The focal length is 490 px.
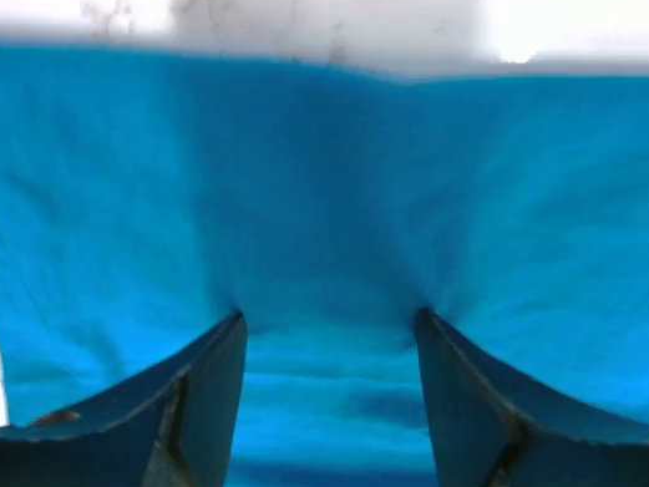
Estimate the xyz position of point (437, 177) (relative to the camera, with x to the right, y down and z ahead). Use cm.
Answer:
(2.8, -1.6, 11.9)

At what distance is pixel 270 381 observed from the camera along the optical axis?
0.166 m

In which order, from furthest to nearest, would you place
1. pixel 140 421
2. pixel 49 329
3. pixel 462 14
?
1. pixel 49 329
2. pixel 462 14
3. pixel 140 421

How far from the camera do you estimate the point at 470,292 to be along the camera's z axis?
0.140 meters

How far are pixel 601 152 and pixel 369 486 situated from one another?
0.526 ft

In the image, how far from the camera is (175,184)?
124mm

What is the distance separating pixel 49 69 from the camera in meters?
0.110

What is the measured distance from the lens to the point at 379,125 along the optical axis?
0.366 feet

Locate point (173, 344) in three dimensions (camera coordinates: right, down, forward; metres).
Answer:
(-0.049, 0.033, 0.159)

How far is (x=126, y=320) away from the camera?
0.155 metres

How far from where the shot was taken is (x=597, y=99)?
10.5 cm

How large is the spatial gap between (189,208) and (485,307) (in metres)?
0.089

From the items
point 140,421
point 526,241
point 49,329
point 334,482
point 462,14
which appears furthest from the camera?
point 334,482

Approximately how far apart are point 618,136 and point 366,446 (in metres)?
0.138

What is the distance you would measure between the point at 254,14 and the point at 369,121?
0.107 ft

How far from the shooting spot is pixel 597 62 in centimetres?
10.3

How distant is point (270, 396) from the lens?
0.170m

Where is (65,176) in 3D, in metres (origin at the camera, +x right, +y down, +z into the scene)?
(-0.066, -0.017, 0.125)

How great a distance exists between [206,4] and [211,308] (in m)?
0.083

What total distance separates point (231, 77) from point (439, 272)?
2.91 inches

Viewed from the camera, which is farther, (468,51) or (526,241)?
(526,241)

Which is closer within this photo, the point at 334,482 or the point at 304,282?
the point at 304,282
